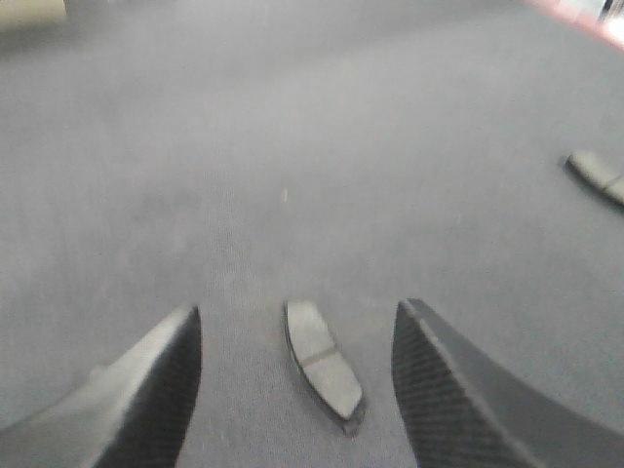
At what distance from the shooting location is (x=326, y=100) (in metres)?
0.641

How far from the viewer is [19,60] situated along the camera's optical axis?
0.703 metres

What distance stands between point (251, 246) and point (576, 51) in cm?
61.6

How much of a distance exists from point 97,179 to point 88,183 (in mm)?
11

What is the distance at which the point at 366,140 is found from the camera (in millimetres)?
579

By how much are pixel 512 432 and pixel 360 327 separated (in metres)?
0.338

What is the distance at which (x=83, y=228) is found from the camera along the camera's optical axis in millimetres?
474

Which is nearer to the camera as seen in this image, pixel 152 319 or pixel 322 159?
pixel 152 319

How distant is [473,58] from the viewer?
2.377 ft

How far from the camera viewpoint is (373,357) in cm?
38.1

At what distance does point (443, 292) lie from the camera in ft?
1.394

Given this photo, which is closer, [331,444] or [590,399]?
[331,444]

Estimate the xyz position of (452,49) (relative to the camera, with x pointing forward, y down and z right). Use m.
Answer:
(0.742, -0.254, 0.235)

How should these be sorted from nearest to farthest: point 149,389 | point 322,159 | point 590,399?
point 149,389, point 590,399, point 322,159

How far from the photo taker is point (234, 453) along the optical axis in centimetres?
33.1

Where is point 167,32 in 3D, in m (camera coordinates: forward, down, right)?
(0.771, -0.290, -0.212)

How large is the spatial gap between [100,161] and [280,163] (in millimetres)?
202

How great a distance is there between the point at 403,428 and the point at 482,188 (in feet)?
0.920

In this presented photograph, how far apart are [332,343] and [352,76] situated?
0.432 meters

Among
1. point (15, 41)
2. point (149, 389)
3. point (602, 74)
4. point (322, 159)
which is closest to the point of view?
point (149, 389)

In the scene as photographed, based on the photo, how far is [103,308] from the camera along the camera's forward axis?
0.409m

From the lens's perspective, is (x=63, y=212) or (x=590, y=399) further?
(x=63, y=212)

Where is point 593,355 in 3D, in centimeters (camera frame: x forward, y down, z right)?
(38.5, 11.3, 23.3)
